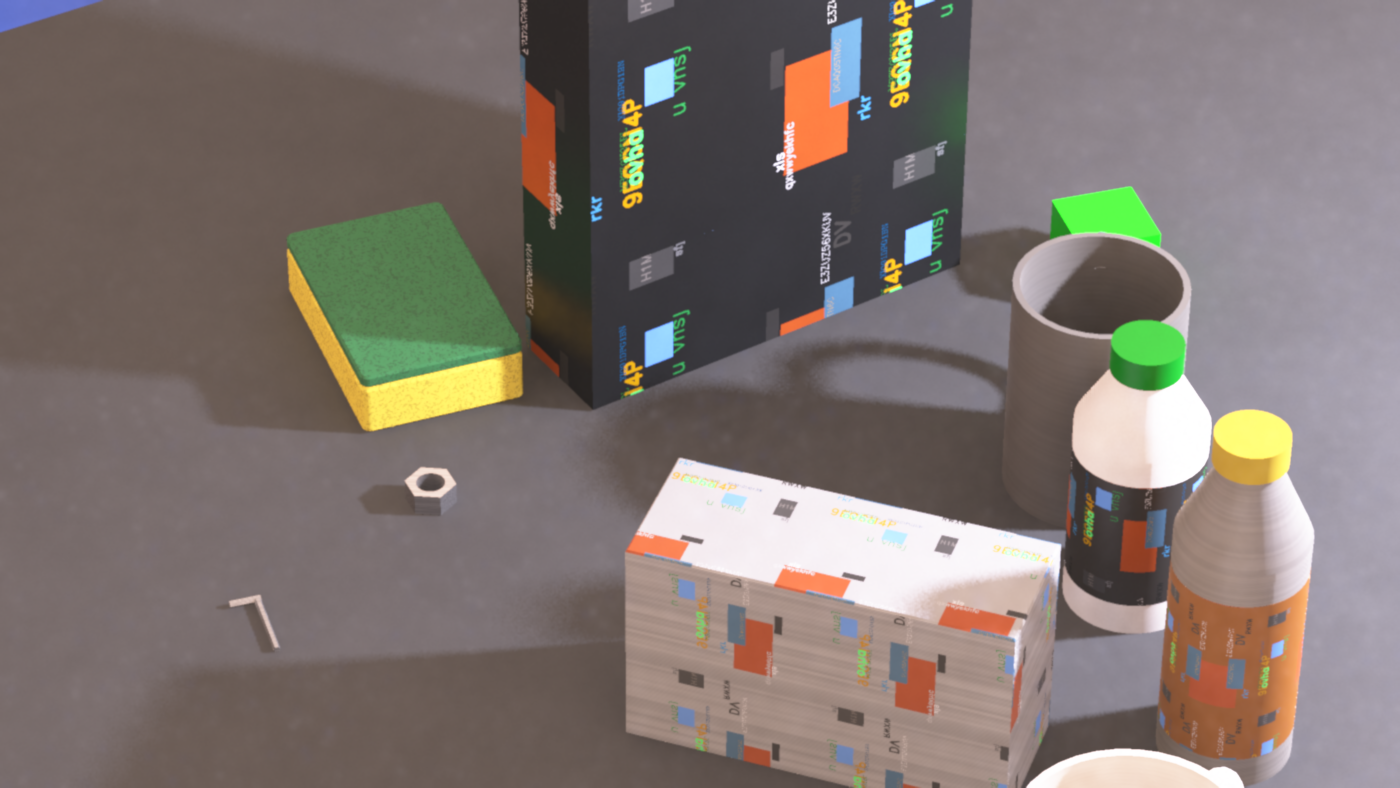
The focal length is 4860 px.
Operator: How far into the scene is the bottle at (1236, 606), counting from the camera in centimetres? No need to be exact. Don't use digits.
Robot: One hundred eighty-eight centimetres
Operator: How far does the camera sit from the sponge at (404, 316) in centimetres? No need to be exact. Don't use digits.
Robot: Two hundred thirteen centimetres
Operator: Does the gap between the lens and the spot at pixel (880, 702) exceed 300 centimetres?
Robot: No
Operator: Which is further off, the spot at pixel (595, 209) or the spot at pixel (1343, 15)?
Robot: The spot at pixel (1343, 15)
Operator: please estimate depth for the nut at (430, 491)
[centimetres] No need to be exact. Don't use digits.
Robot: Two hundred nine centimetres
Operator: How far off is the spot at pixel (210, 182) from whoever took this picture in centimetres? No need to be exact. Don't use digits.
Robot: Two hundred twenty-six centimetres
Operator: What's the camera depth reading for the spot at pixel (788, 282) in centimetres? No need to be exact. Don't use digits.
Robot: Two hundred sixteen centimetres
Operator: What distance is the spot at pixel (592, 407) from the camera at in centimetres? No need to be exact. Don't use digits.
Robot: Two hundred thirteen centimetres
